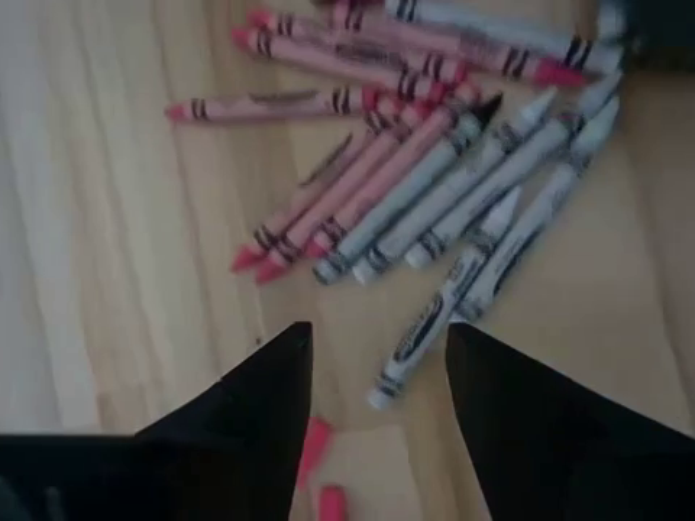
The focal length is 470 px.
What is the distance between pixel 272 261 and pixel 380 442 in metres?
0.08

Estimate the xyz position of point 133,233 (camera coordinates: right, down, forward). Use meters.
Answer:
(-0.095, -0.012, 0.207)

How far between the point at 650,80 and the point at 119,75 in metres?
0.21

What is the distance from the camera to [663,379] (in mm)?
152

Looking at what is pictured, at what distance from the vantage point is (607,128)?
15.5cm

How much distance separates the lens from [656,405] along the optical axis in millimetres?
153

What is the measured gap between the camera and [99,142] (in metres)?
0.21

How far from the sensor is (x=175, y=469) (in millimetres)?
35

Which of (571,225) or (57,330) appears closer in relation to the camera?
(571,225)

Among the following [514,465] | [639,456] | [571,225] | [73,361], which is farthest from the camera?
[73,361]

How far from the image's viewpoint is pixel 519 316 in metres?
0.16

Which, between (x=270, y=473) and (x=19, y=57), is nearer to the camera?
(x=270, y=473)

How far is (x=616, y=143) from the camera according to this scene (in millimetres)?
157

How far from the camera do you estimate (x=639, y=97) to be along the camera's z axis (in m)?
0.15

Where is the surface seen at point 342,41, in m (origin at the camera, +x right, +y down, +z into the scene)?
(-0.002, -0.084, 0.180)

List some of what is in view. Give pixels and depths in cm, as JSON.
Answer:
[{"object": "table", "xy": [374, 361], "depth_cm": 17.7}]

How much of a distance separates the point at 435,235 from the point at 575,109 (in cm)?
6.3

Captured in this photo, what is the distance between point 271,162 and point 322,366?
84 millimetres
